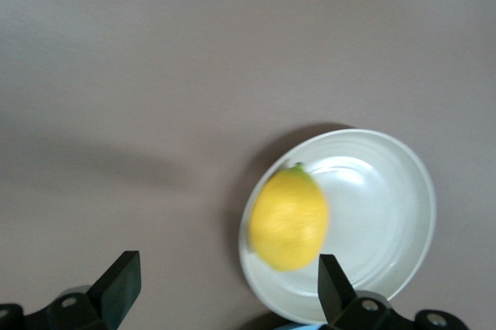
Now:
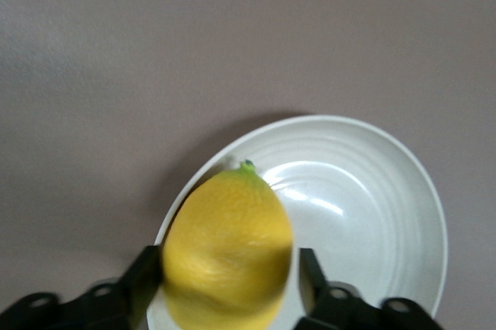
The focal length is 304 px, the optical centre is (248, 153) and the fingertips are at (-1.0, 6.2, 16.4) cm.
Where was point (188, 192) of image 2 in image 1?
[265, 183]
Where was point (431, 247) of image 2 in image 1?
[424, 209]
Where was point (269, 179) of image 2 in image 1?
[311, 168]
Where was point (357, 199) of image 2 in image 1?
[371, 179]
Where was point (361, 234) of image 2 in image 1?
[373, 202]
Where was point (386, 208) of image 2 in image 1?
[391, 184]
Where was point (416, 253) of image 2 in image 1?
[413, 214]
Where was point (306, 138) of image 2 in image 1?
[335, 142]
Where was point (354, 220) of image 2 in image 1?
[369, 193]
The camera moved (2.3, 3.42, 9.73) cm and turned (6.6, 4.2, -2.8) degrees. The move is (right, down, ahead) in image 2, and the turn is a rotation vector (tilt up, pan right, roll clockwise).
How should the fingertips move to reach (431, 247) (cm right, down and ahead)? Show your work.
In image 1: (424, 209)
Lens distortion: small
Without the rotation = (424, 209) rotated by (-6.6, -4.2, 2.8) degrees = (396, 251)
Disparity in x = 396 - 431 = -35 px
Pixels from centre = 396 - 248 = 148 px
Depth = (focal length × move right - pixels from centre × move ahead) / disparity = (304 × 2.3 - 148 × 9.73) / (-35) = (699.2 - 1440.04) / (-35) = -740.84 / (-35) = 21.2 cm
Right of the camera = (x - centre x) × depth / focal length = (431 - 248) × 21.2 / 304 = 12.8 cm
Down from the camera = (y - centre y) × depth / focal length = (247 - 153) × 21.2 / 304 = 6.6 cm
From the fingertips = (right, down, depth) - fingertips = (12.8, 6.6, 21.2) - (-1.0, 6.2, 16.4) = (13.8, 0.4, 4.8) cm
Between the fingers? no
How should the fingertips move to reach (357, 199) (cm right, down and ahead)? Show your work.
In image 1: (371, 179)
Lens distortion: small
Without the rotation = (371, 179) rotated by (-6.6, -4.2, 2.8) degrees = (345, 219)
Disparity in y = 219 - 199 = 20 px
Pixels from centre = 219 - 153 = 66 px
Depth = (focal length × move down - pixels from centre × move ahead) / disparity = (304 × 3.42 - 66 × 9.73) / 20 = (1039.68 - 642.18) / 20 = 397.5 / 20 = 19.9 cm
Right of the camera = (x - centre x) × depth / focal length = (357 - 248) × 19.9 / 304 = 7.1 cm
Down from the camera = (y - centre y) × depth / focal length = (199 - 153) × 19.9 / 304 = 3.0 cm
From the fingertips = (right, down, depth) - fingertips = (7.1, 3.0, 19.9) - (-1.0, 6.2, 16.4) = (8.1, -3.2, 3.5) cm
Between the fingers? no
